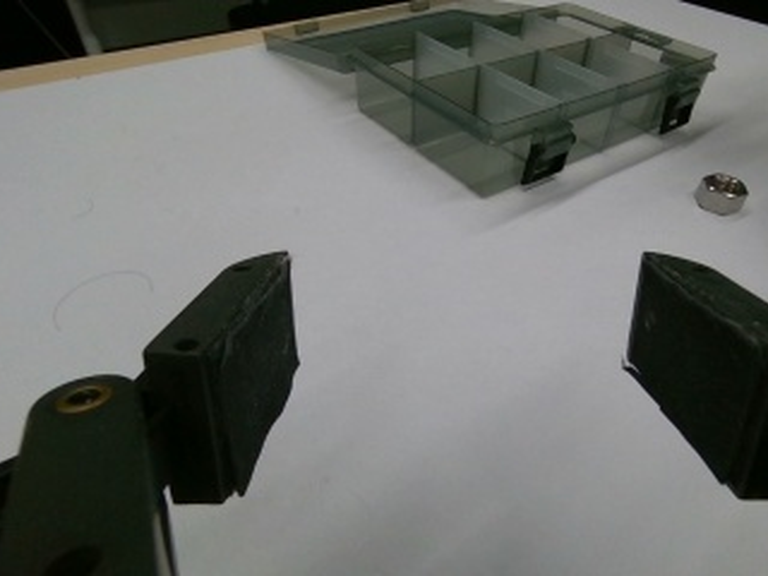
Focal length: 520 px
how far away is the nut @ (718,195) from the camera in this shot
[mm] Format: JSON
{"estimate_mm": 272}
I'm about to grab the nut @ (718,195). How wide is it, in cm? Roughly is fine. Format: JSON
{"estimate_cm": 2}
